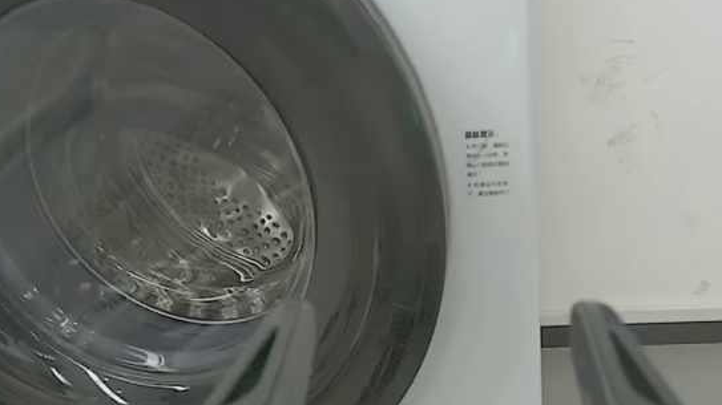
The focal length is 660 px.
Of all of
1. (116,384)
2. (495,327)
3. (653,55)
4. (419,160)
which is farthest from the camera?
(653,55)

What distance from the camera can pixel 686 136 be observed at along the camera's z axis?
0.98 metres

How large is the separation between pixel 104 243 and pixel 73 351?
97mm

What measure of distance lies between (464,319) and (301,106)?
196mm

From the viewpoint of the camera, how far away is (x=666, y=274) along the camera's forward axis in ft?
3.45

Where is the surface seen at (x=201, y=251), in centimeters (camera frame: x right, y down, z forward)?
(-13.5, 4.3, 57.6)

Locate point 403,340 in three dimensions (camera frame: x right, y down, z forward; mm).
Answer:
(29, 96, 450)

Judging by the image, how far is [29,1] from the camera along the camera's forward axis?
0.48 m

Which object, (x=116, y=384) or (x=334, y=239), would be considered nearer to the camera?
(x=334, y=239)

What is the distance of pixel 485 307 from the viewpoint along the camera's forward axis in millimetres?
483

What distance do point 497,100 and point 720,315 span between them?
2.759ft

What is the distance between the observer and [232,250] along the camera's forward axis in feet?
1.87

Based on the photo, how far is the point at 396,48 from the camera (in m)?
0.41

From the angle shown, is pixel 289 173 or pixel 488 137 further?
pixel 289 173

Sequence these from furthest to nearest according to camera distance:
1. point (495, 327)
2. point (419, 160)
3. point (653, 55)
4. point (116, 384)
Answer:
point (653, 55), point (116, 384), point (495, 327), point (419, 160)

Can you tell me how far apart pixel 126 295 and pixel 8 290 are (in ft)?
0.31

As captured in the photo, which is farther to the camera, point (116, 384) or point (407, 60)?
point (116, 384)

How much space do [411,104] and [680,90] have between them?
0.73 metres

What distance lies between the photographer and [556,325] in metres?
1.10

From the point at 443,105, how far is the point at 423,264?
0.11 meters

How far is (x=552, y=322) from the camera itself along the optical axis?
1.10m

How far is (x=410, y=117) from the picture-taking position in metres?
0.40

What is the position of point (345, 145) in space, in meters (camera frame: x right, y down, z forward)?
(-0.010, -0.035, 0.428)
